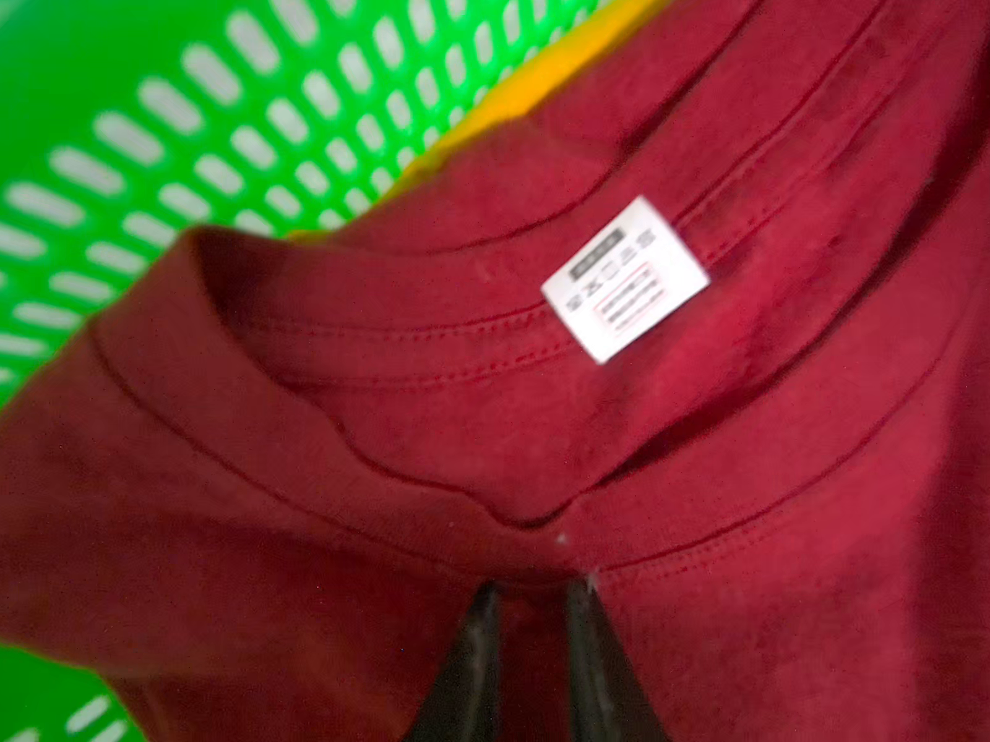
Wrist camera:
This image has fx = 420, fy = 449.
### distance left right from fingers to the dark red tee in cm?
right: 6.7 cm

### What distance along the pointing axis separates the jaws from the dark red tee in cm?
around 1.0 cm

